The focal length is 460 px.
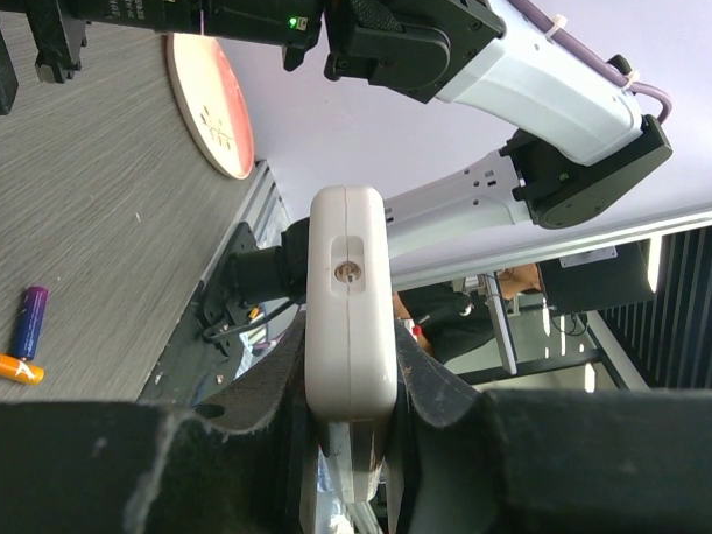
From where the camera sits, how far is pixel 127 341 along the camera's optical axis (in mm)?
346

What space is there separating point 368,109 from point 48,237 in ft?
1.788

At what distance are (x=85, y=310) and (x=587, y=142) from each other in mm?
378

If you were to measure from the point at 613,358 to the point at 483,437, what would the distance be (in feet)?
16.160

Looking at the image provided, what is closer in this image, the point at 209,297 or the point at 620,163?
the point at 620,163

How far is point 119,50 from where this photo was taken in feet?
1.368

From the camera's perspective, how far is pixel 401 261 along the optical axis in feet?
2.892

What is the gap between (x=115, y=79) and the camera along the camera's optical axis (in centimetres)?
40.3

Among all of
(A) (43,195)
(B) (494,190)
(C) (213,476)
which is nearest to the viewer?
(C) (213,476)

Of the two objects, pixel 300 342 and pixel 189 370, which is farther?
pixel 189 370

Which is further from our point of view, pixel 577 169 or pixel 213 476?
pixel 577 169

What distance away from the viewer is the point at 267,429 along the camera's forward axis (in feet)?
0.198

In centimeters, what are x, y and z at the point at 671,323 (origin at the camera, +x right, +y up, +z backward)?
(251.3, -45.0, -357.4)

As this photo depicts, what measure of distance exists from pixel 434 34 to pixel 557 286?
0.905 m

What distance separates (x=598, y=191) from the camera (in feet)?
1.211

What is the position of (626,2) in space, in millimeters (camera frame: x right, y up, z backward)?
(385, 376, -639)

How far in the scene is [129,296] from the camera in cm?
36.0

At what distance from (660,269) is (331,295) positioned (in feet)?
14.006

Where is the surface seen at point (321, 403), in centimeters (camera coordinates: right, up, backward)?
(-0.6, -2.5, -8.2)

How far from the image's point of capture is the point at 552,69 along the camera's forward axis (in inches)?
10.74

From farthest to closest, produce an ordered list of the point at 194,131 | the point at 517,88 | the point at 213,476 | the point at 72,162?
the point at 194,131 → the point at 72,162 → the point at 517,88 → the point at 213,476

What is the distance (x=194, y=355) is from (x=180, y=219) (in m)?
0.136

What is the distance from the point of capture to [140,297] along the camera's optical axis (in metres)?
0.373
